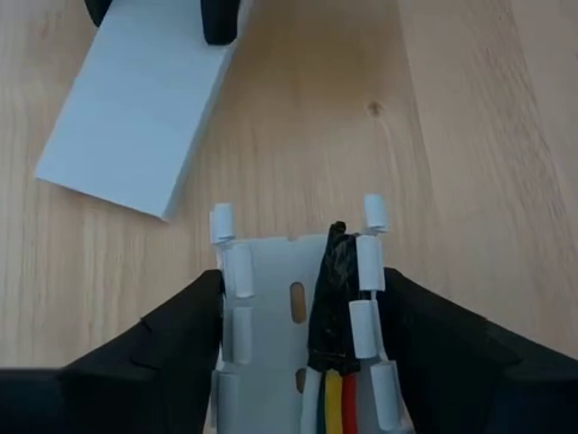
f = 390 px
Which one is less deep in the scene, the spot at pixel (x=561, y=63) or the spot at pixel (x=189, y=298)?
Answer:
the spot at pixel (x=189, y=298)
Looking at this photo, is the slotted white duct at (x=279, y=300) or the spot at pixel (x=145, y=324) farther from where the picture was taken?
Answer:
the slotted white duct at (x=279, y=300)
I want to know how far the slotted white duct at (x=279, y=300) is from the spot at pixel (x=502, y=52). (in inches) Roughly is fine.
Answer:
5 in
